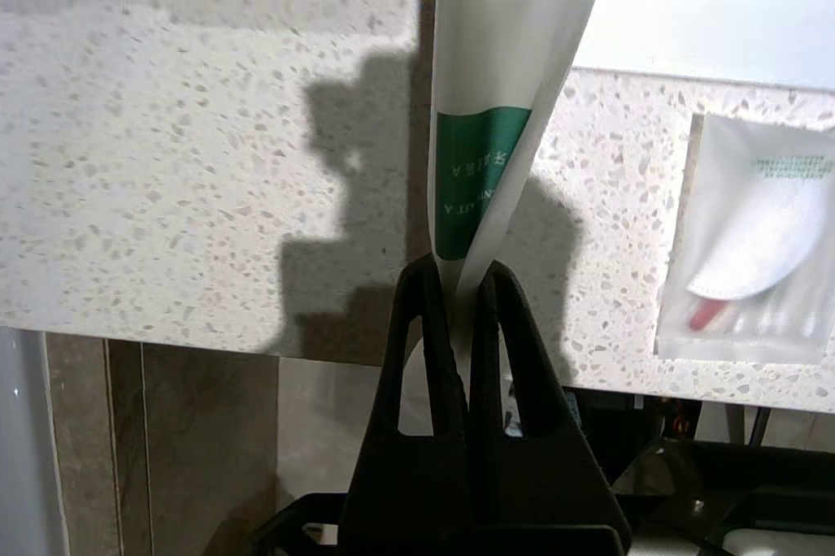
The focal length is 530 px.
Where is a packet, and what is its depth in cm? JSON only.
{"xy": [785, 180], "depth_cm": 18.6}
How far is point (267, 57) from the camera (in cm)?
19.9
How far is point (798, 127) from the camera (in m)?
0.190
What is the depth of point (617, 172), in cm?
20.3
